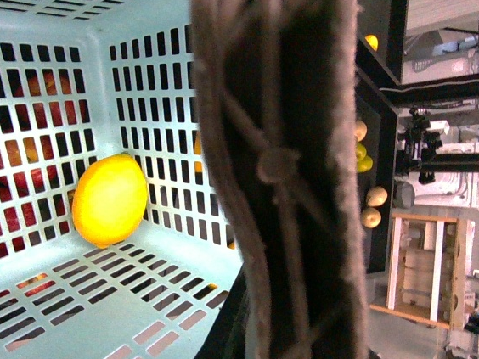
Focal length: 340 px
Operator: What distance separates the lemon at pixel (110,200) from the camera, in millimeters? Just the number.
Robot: 309
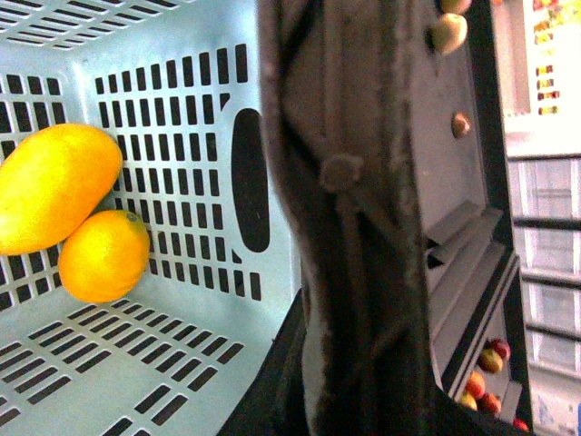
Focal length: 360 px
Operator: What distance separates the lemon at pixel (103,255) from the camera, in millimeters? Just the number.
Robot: 282
